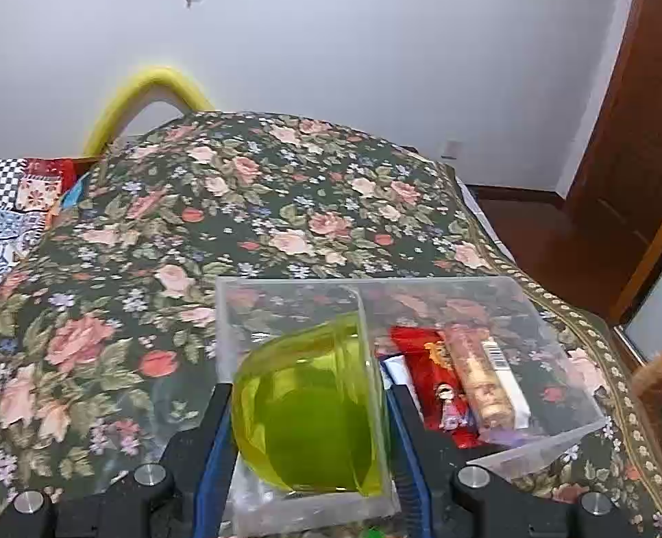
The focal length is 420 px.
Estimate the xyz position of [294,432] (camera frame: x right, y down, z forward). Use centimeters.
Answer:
(-0.8, 3.5, 8.5)

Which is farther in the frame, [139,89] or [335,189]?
[139,89]

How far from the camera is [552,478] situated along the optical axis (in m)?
0.285

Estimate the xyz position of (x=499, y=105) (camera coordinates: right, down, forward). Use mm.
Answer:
(802, -781, 1782)

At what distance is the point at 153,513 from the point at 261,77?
1566mm

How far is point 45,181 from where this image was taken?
0.777 meters

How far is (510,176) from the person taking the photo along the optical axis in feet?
6.882

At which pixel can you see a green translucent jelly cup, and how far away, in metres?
(306,414), 0.087 metres

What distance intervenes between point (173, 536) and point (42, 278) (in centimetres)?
39.1

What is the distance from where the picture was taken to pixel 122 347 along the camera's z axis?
0.968 ft

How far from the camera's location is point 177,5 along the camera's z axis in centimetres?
114.9

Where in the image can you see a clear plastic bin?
[286, 297]

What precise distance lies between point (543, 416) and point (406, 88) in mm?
1584

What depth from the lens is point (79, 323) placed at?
308mm

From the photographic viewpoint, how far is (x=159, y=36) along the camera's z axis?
1198 mm

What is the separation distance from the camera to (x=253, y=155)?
0.647 metres

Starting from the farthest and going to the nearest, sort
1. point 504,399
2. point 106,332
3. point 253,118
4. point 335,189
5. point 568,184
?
point 568,184 > point 253,118 > point 335,189 > point 106,332 > point 504,399

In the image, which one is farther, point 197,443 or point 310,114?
point 310,114

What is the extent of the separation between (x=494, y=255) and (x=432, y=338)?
1.114 ft
